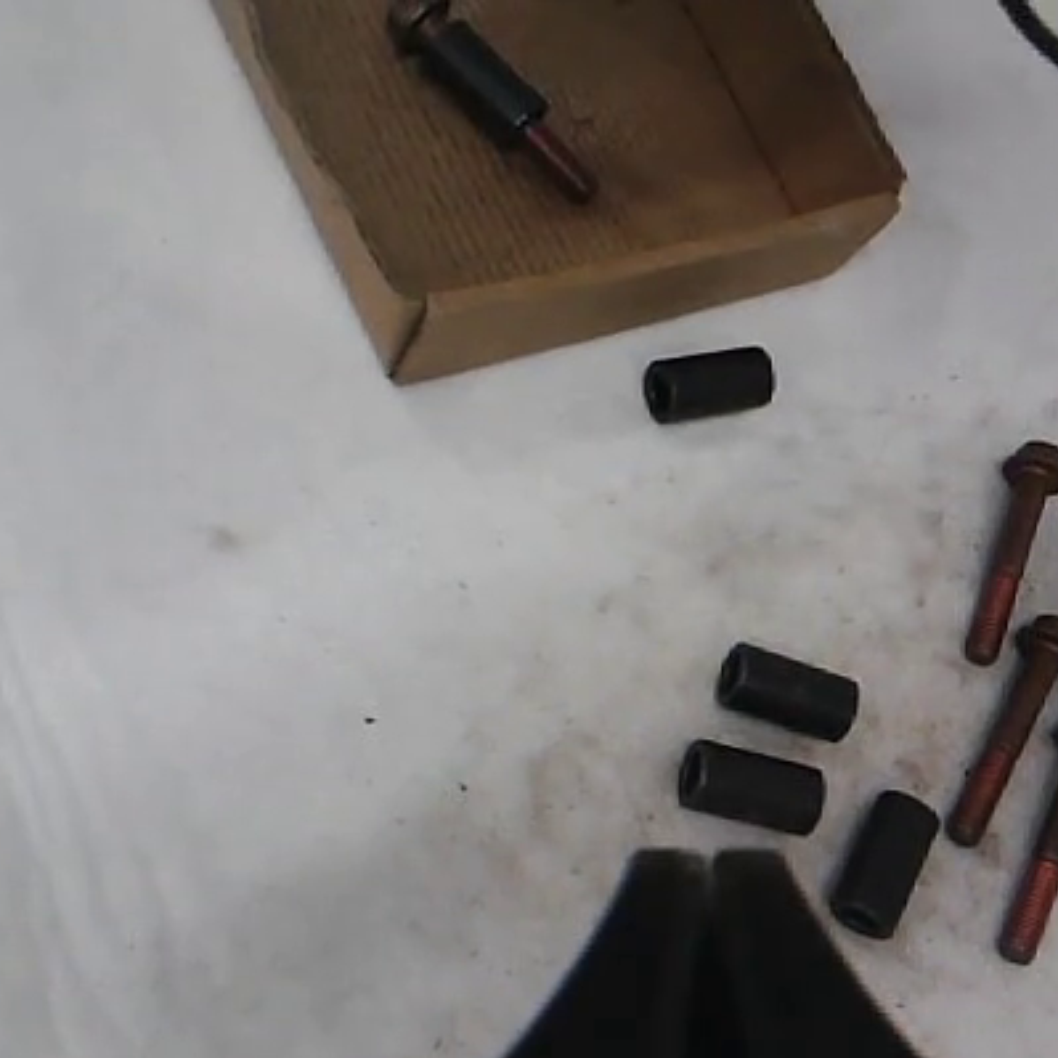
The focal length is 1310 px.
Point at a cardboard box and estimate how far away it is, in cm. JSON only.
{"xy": [727, 133], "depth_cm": 41.2}
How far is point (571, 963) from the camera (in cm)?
30.2
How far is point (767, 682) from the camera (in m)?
0.33
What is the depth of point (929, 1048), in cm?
32.7
